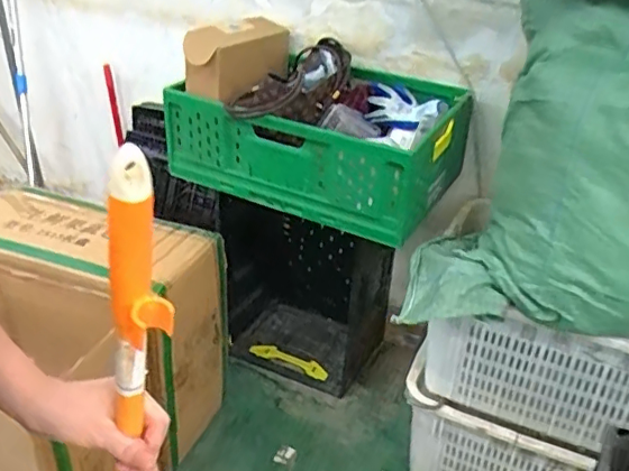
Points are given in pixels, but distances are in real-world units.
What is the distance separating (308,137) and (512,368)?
62.2 centimetres

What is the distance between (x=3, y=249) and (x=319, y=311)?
3.241ft

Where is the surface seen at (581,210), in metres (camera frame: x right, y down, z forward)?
(0.427, -0.040, 1.004)

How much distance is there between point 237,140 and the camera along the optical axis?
4.708ft

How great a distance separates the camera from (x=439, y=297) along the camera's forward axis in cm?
106.2

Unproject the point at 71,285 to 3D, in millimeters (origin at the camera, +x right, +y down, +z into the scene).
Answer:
(-504, 104, 1299)

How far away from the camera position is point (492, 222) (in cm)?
124.1

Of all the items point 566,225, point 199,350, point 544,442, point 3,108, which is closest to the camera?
point 566,225

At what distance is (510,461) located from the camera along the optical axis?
4.139 feet

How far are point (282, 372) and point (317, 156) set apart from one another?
2.489 ft

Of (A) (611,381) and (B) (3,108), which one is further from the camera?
(B) (3,108)

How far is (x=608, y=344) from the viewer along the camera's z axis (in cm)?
104.3

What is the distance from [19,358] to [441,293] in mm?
701

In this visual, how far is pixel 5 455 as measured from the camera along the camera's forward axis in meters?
1.08

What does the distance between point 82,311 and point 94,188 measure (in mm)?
1265

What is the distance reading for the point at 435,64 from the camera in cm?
155.1

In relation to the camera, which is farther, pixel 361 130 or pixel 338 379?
pixel 338 379

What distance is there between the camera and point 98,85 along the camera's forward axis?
91.27 inches

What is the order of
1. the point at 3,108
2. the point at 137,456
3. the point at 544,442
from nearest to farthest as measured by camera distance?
1. the point at 137,456
2. the point at 544,442
3. the point at 3,108

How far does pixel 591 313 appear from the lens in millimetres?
1180

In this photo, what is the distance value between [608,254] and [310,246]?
3.520 ft

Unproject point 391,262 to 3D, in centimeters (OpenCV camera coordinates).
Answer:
(21.8, 7.8, 177.7)
